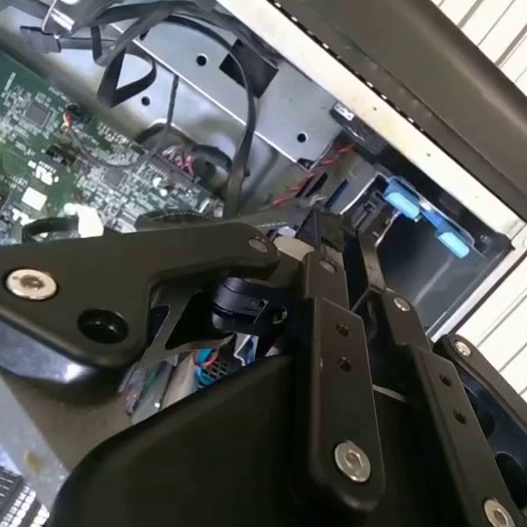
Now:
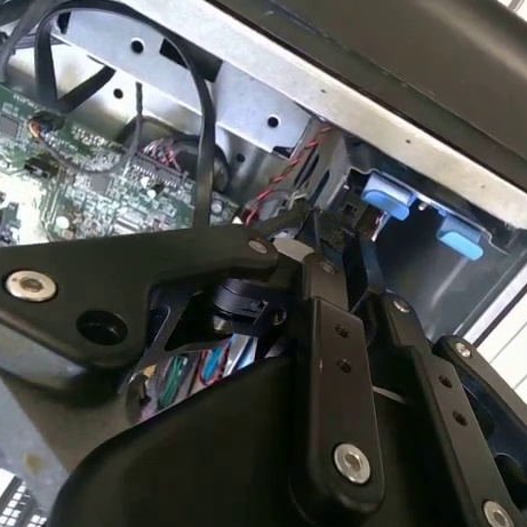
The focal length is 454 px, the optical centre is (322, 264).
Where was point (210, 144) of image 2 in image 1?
[246, 148]
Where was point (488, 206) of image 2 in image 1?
[479, 212]
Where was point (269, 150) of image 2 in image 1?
[294, 161]
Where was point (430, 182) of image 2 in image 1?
[438, 189]
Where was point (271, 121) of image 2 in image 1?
[300, 137]
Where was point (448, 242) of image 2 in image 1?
[444, 241]
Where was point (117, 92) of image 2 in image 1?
[144, 99]
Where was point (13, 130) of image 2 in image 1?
[40, 118]
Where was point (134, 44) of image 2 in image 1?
[199, 58]
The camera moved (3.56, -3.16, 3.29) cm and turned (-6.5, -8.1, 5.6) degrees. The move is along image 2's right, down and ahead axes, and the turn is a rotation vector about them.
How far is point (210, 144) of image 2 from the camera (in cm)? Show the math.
Same point in image 1: (246, 148)
Lens distortion: small
Corrected for the turn = (246, 148) rotated by (6.5, 8.1, -5.6) degrees = (296, 99)
Parallax in x = 296 - 210 = 86 px
Pixels from centre = 296 - 322 = -26 px
Depth = (focal length · move right - pixels from centre · move ahead) / parallax = (454 · 3.56 - (-26) · 3.29) / 86 = (1616.24 - (-85.54)) / 86 = 1701.78 / 86 = 19.8 cm
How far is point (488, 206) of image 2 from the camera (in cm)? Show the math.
Same point in image 1: (479, 212)
Lens distortion: small
Corrected for the turn = (479, 212) rotated by (6.5, 8.1, -5.6) degrees = (550, 134)
Parallax in y = 134 - 206 = -72 px
Pixels from centre = 134 - 264 = -130 px
Depth = (focal length · move down - pixels from centre · move ahead) / parallax = (454 · (-3.16) - (-130) · 3.29) / (-72) = (-1434.64 - (-427.7)) / (-72) = -1006.94 / (-72) = 14.0 cm
